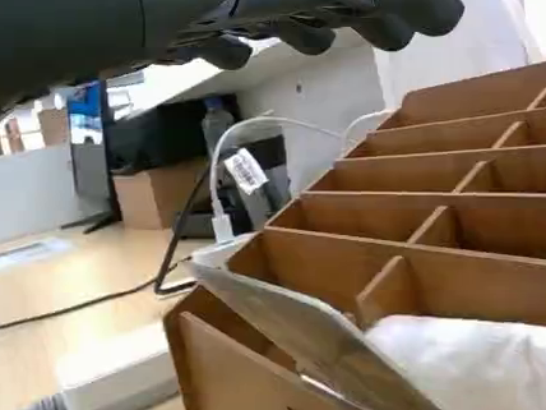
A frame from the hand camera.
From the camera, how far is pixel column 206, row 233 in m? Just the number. 0.863
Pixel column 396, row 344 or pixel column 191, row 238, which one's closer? pixel column 396, row 344
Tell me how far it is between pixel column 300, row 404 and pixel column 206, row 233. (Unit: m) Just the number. 0.714
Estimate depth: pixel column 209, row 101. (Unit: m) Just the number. 1.143
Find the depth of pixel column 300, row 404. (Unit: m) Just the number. 0.158
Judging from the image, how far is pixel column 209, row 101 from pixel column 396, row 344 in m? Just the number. 1.034
